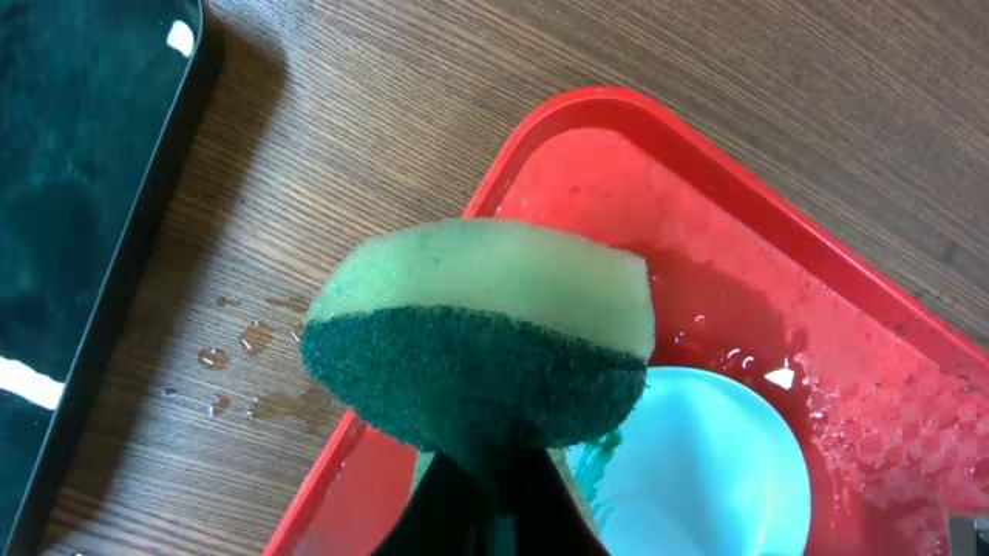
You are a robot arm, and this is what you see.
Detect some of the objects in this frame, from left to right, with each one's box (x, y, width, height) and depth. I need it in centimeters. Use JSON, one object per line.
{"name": "dark green tray", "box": [0, 0, 223, 554], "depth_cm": 18.1}
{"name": "red plastic tray", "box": [266, 88, 723, 466], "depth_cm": 27.1}
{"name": "light blue plate", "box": [567, 368, 244, 188], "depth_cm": 25.1}

